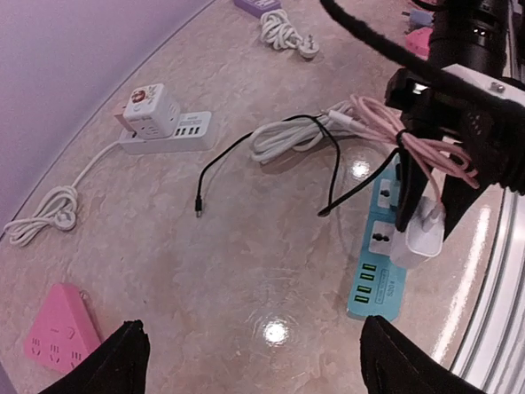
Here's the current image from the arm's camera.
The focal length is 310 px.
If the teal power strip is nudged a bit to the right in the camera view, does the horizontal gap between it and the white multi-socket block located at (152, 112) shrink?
no
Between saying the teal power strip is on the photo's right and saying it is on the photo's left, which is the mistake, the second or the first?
the second
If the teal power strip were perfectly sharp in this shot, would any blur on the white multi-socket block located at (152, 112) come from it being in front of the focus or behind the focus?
behind the focus
